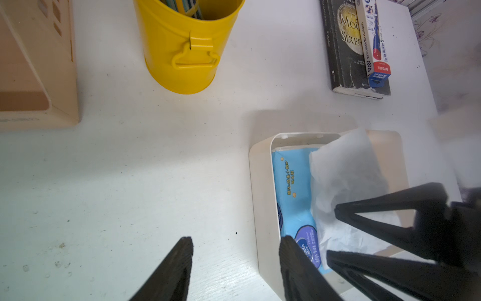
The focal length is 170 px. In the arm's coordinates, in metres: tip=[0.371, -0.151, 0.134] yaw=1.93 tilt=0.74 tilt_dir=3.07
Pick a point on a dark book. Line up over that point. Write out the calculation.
Dark book: pixel (349, 82)
Where the gripper would land: (201, 211)
Offset right in the picture ≈ 0.268 m
Offset up in the picture ≈ 0.206 m
Picture right, in the arm's axes = (cos(yaw), sin(yaw)) = (cos(1.93), sin(1.93)) = (-0.352, 0.936)
Picture up, in the arm's axes = (-sin(yaw), cos(yaw)) = (-0.936, -0.352)
Move = offset right × picture right + offset up × picture up = 0.268 × (-0.352, 0.936) + 0.206 × (-0.936, -0.352) = (-0.287, 0.178) m
Target = tip + move = (0.371, -0.151) + (-0.287, 0.178) = (0.084, 0.027) m
Distance to move = √((-0.287)² + 0.178²) = 0.338 m
Already lined up (within 0.02 m)? 0.338 ≥ 0.02, so no
